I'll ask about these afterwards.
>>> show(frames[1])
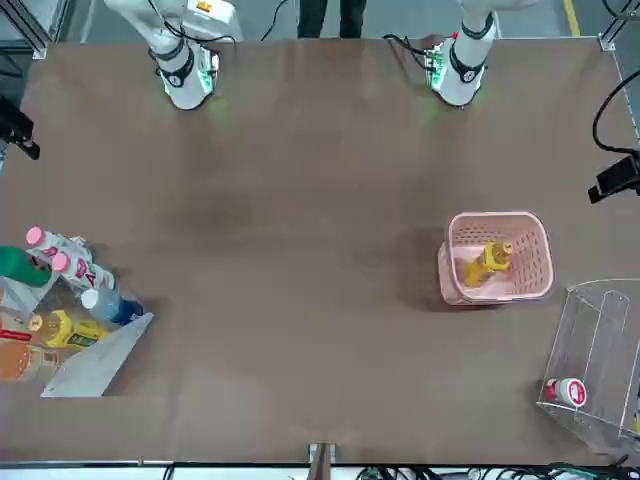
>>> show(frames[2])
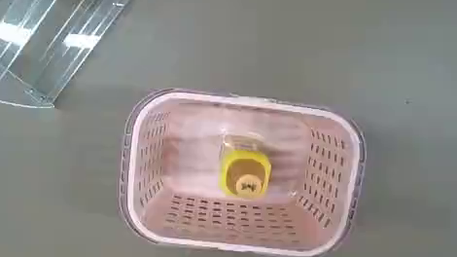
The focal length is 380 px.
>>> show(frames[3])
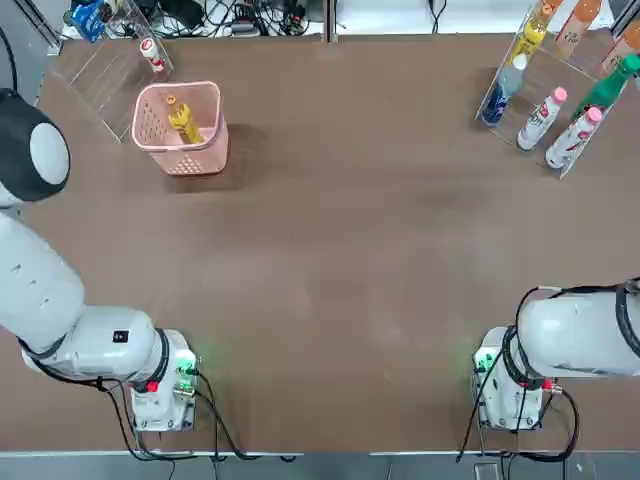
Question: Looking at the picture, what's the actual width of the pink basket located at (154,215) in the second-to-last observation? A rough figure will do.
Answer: Best guess: 20 cm.

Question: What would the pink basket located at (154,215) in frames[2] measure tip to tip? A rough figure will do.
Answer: About 30 cm.

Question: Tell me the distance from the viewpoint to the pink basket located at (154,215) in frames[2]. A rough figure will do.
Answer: Roughly 53 cm from the viewpoint.

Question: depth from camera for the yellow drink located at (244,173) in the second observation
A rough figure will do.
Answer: Around 46 cm.

